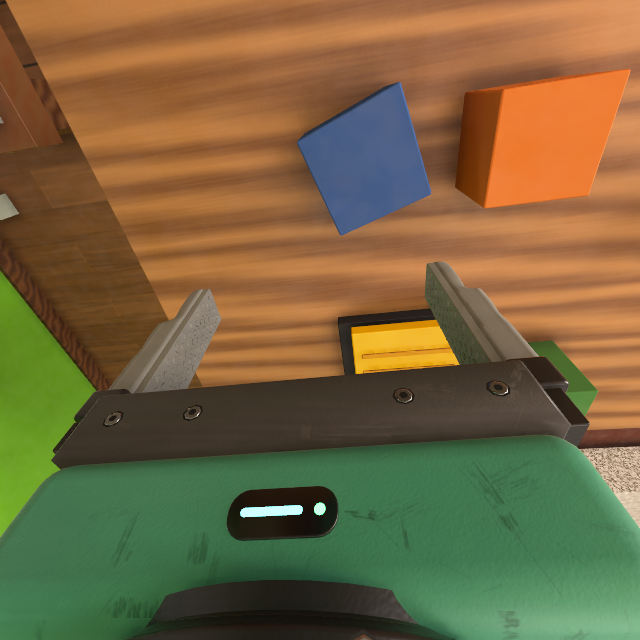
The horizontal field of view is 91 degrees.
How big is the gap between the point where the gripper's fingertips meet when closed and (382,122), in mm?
204

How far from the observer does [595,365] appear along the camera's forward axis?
536 mm

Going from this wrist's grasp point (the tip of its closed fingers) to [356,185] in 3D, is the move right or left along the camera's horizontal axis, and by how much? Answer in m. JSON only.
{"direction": "right", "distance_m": 0.037}

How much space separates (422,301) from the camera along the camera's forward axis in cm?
47.6

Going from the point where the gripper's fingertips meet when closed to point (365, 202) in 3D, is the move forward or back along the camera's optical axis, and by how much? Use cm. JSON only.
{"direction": "forward", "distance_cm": 15.1}

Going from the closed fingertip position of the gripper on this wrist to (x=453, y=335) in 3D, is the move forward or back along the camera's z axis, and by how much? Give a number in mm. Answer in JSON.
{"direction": "back", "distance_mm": 40}

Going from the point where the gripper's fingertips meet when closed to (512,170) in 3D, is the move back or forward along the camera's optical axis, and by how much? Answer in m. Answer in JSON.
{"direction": "forward", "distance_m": 0.122}

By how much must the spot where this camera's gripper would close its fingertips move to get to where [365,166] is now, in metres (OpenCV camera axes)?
(0.045, -0.132, 0.132)

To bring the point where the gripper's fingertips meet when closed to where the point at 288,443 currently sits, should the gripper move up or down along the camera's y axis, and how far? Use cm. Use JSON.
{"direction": "down", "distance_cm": 4.0}

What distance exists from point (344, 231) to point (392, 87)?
0.128 metres

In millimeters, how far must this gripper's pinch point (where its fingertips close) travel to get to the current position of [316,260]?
289

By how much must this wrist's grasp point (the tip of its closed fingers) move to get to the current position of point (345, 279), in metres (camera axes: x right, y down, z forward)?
(0.039, -0.045, 0.296)

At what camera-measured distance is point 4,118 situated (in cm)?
63.6

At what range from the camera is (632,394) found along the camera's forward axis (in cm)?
57.3

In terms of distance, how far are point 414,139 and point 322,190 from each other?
9.4 centimetres

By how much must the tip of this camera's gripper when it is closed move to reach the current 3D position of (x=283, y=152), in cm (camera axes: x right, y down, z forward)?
(-4.2, -18.3, 20.3)

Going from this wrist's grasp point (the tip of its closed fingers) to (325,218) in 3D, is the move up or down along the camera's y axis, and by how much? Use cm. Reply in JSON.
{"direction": "up", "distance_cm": 11.9}

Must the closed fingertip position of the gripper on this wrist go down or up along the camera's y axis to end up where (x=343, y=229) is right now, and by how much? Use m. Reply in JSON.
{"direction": "up", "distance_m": 0.082}

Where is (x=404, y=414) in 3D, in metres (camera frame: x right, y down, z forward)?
(0.018, 0.020, 0.067)

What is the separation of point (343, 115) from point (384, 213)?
0.315 ft
